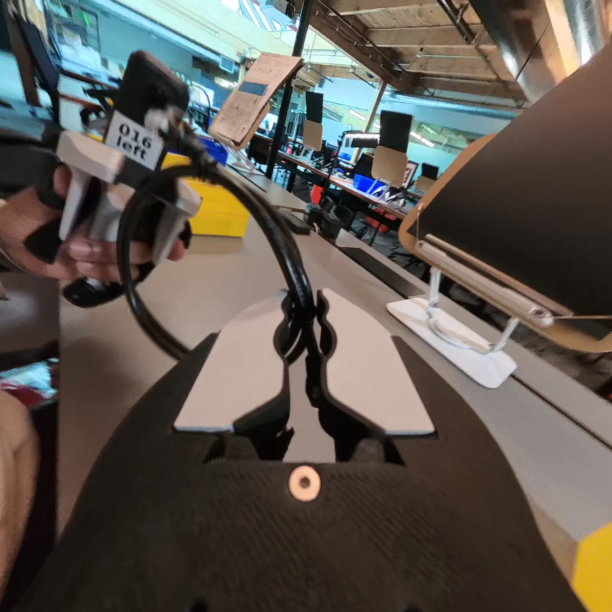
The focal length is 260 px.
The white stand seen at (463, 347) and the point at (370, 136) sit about two thousand two hundred fifteen millimetres from each other.
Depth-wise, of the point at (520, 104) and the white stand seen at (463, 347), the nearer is the white stand seen at (463, 347).
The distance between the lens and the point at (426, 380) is seventy-eight millimetres.
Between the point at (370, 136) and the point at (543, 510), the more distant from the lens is the point at (370, 136).
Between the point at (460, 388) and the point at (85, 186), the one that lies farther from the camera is the point at (460, 388).
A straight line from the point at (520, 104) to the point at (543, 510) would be seven thousand four hundred sixteen millimetres long.
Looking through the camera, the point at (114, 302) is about three hundred nine millimetres away.
